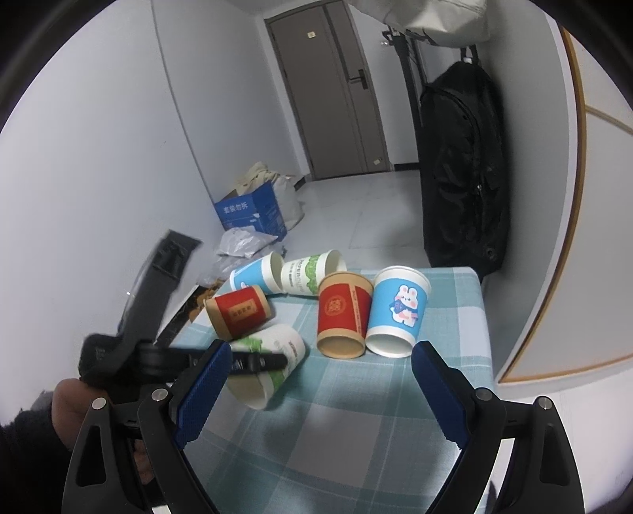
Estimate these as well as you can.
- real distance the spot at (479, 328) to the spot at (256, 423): 267 mm.
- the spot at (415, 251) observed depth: 1085 mm.
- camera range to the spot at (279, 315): 347 mm.
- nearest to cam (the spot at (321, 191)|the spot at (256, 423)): The spot at (256, 423).
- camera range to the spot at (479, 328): 234 mm.
